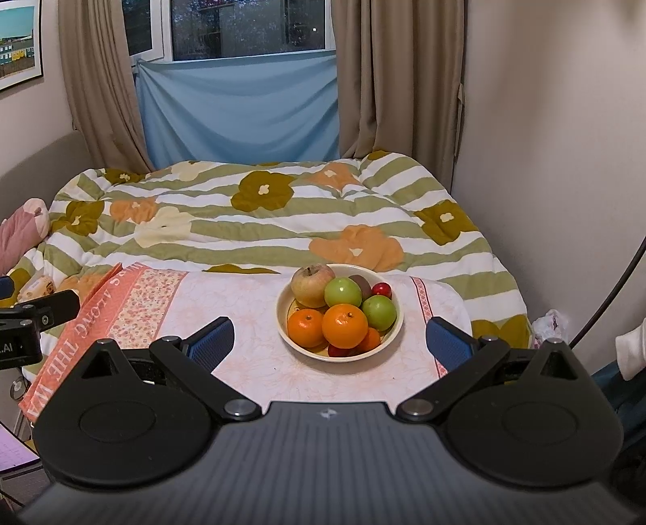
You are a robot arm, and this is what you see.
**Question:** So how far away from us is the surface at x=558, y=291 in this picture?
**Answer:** 75.2 cm.

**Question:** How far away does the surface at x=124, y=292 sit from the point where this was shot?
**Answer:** 50.2 cm.

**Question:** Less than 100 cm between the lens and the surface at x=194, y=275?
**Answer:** Yes.

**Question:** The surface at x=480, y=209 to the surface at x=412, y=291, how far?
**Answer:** 97.0 cm.

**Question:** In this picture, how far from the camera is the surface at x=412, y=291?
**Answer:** 51.7 cm.

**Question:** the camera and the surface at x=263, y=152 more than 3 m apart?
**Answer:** No.

